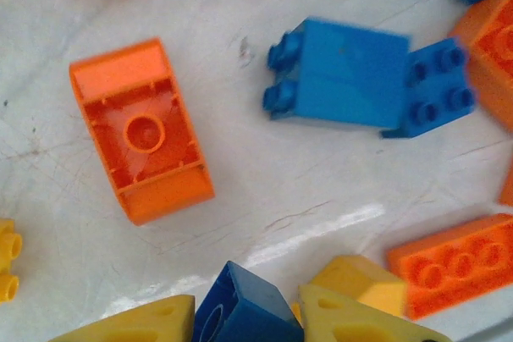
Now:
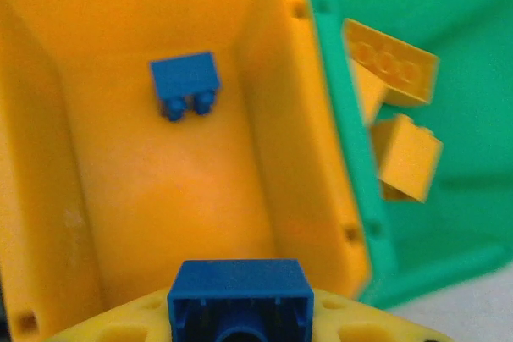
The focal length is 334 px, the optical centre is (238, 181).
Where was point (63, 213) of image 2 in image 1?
out of view
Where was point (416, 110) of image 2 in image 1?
out of view
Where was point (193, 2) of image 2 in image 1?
out of view
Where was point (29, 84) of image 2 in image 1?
out of view
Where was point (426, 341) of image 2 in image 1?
on the gripper
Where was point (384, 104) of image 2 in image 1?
out of view
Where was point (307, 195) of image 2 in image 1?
out of view
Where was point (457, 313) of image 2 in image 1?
out of view
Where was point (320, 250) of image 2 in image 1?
out of view
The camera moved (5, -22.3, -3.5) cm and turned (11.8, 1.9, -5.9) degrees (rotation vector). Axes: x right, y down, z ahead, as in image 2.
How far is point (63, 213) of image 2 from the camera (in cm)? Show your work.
Same point in image 1: out of view, so can't triangulate
Depth by eye ≈ 13.4 cm
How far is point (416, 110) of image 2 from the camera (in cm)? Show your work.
Same point in image 1: out of view, so can't triangulate
Depth by eye ≈ 22.4 cm
